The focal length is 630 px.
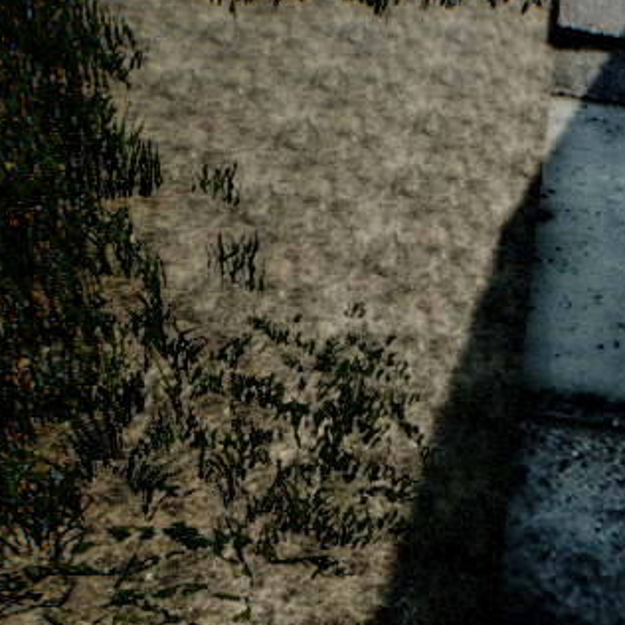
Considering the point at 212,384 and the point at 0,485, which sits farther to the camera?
the point at 212,384

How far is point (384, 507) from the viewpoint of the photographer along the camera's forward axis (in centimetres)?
344

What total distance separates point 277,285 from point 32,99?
70.9 inches

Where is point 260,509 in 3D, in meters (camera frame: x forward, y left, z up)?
(3.31, 0.27, -1.04)

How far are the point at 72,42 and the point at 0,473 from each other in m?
3.44

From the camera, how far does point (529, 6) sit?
27.0 feet

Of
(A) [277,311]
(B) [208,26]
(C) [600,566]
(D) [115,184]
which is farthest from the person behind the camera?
(B) [208,26]

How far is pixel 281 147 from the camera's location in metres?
5.40

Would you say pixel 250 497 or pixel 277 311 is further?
pixel 277 311

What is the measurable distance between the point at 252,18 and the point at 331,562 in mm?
5395

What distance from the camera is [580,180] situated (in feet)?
19.5

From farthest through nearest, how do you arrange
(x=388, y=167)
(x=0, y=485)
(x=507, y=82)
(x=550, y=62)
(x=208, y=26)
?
(x=550, y=62) > (x=507, y=82) > (x=208, y=26) > (x=388, y=167) > (x=0, y=485)

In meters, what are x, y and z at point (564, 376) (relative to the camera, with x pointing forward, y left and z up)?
(4.25, -1.79, -0.45)

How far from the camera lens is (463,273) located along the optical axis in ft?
16.0

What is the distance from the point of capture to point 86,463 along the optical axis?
322 cm

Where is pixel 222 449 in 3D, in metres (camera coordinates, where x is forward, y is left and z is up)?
(3.46, 0.47, -0.76)

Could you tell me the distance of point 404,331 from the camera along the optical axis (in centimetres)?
436

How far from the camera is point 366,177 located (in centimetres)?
541

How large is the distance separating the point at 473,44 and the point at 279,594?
259 inches

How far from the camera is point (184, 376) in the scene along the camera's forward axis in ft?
12.4

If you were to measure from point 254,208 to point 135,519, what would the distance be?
247 cm

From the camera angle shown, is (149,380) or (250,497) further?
(149,380)

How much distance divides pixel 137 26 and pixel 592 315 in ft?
14.7
